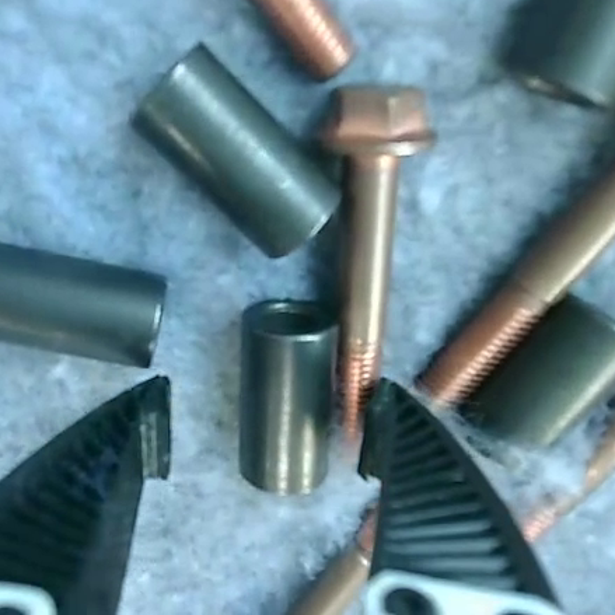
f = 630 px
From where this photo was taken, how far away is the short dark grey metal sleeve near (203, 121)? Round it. Its depth is about 4in.
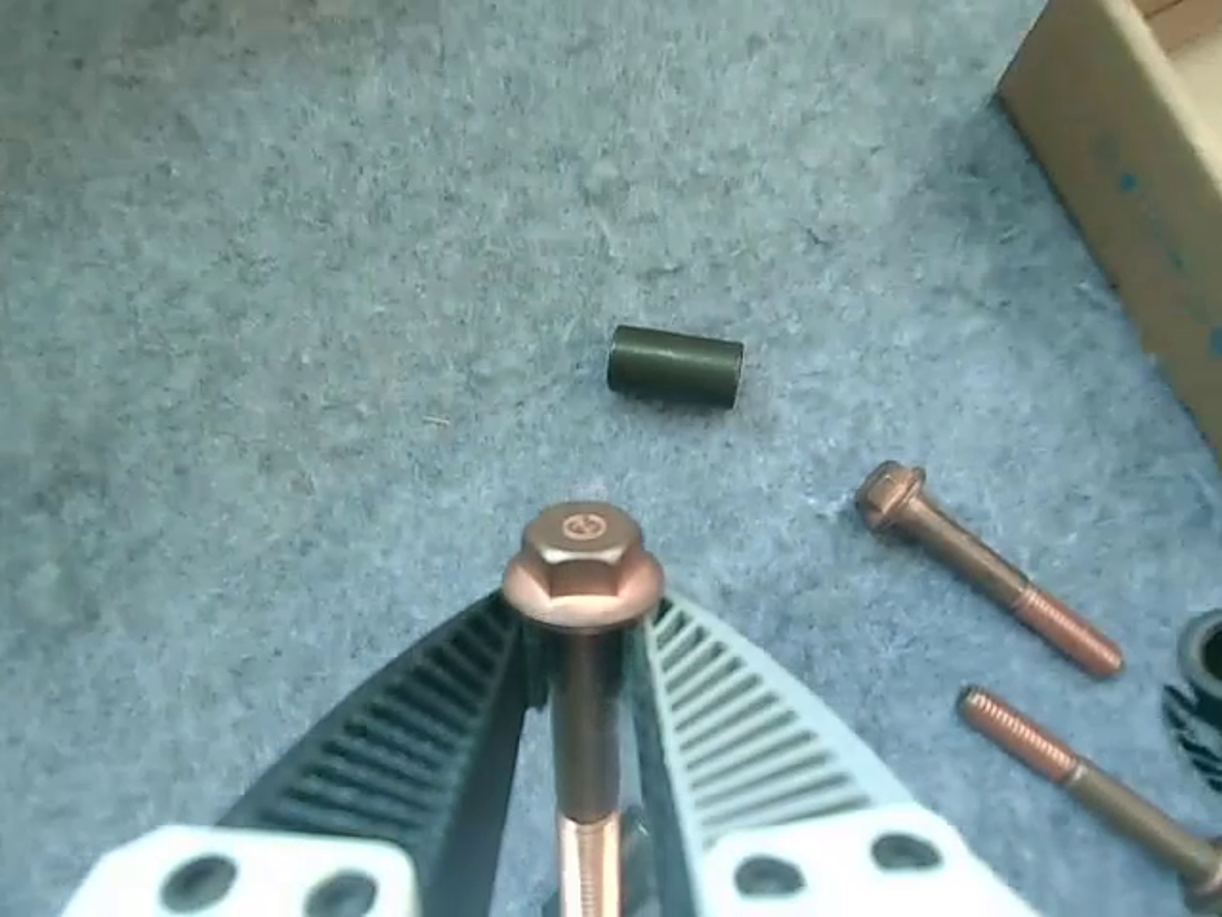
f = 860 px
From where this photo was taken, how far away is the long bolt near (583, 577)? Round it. Its depth is about 4in.
